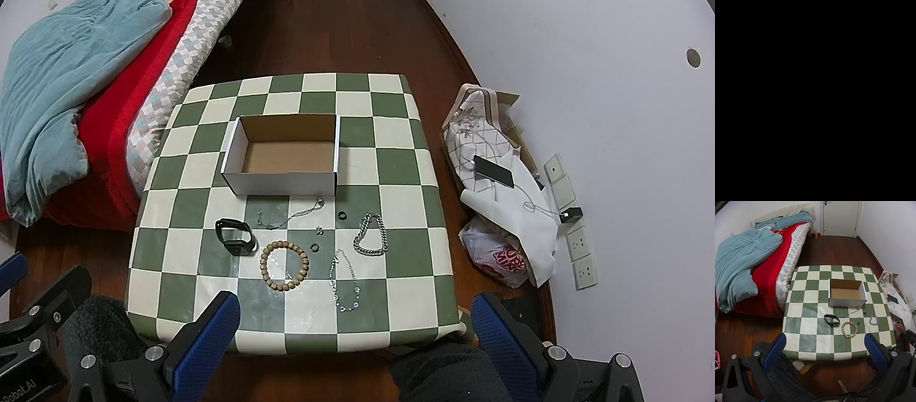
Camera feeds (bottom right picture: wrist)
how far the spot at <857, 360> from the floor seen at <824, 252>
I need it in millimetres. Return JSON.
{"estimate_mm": 1643}
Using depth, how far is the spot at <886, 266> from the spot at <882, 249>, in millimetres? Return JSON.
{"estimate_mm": 305}
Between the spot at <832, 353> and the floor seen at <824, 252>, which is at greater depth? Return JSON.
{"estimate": "floor seen at <824, 252>"}
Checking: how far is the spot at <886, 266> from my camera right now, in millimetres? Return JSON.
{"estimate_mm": 1035}
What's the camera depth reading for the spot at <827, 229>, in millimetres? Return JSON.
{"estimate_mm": 1834}
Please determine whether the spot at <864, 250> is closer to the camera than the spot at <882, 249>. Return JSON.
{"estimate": false}
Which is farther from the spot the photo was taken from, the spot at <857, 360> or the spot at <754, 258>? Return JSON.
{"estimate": "spot at <857, 360>"}
